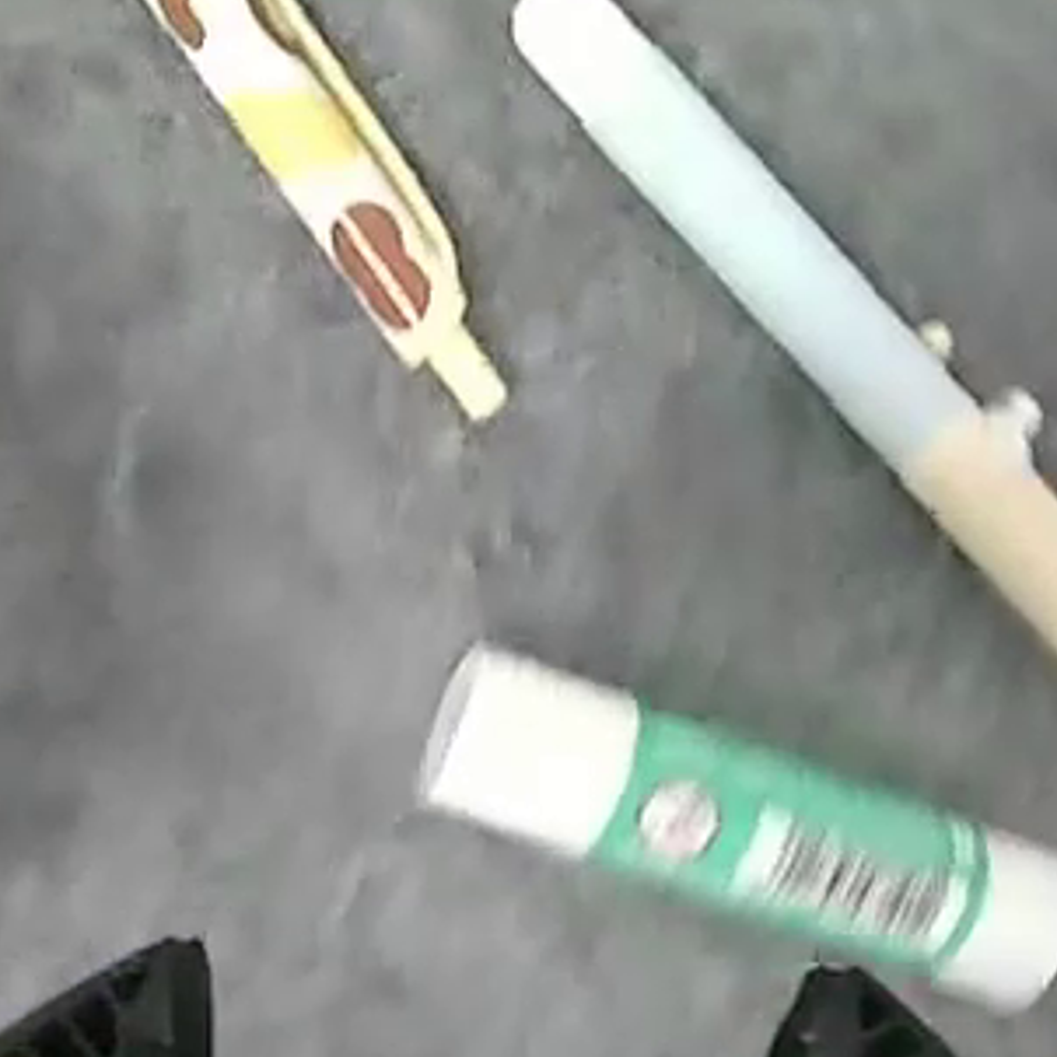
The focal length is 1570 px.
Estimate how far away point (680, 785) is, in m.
0.20
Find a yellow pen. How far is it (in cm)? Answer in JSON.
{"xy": [299, 148], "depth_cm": 20.0}
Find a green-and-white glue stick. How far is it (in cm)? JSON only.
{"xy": [754, 831], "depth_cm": 20.2}
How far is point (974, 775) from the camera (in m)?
0.22
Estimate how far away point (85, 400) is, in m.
0.21
